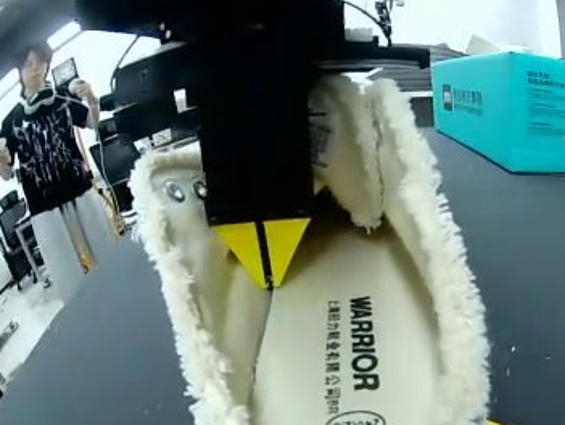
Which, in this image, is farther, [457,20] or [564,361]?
[457,20]

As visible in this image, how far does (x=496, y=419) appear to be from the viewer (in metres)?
0.08

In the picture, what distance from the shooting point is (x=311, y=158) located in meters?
0.13

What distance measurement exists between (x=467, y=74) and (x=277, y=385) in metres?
0.48

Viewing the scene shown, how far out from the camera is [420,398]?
78 millimetres

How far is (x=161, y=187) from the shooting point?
134mm

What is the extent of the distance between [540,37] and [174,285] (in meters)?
4.21

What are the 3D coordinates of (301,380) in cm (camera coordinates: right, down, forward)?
(0.5, 5.3, 9.8)

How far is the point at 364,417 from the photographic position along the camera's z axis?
7.9cm

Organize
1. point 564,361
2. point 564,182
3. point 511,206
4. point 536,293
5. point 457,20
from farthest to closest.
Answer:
point 457,20 > point 564,182 > point 511,206 > point 536,293 > point 564,361

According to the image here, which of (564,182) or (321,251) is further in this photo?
(564,182)

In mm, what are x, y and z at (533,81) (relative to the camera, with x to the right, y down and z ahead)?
(253, -165, 277)

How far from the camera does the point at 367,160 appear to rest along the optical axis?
0.13m

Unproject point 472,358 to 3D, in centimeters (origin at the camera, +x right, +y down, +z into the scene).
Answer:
(4.0, 3.0, 5.9)

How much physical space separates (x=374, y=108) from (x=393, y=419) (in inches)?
4.24

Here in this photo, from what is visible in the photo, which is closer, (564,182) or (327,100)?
(327,100)

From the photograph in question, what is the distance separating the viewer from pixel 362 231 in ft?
0.54

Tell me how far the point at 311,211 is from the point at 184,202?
0.05 metres

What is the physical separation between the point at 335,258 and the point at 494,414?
0.319ft

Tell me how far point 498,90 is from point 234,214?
1.152ft

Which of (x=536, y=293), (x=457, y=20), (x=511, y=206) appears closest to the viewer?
(x=536, y=293)

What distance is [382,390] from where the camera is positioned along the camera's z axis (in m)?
0.09

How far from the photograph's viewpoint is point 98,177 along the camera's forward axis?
246.9cm
